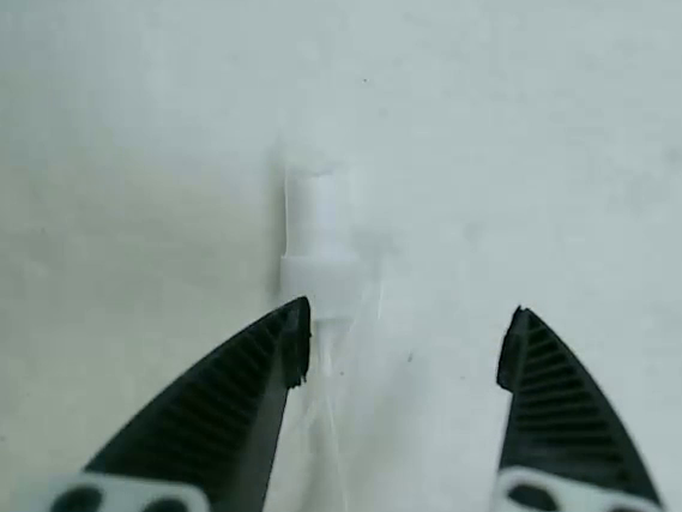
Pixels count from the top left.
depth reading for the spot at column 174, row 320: 158 millimetres
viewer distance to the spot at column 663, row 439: 169 millimetres
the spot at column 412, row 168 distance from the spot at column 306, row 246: 39 millimetres
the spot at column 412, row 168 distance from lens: 158 millimetres
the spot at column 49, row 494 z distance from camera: 76 millimetres
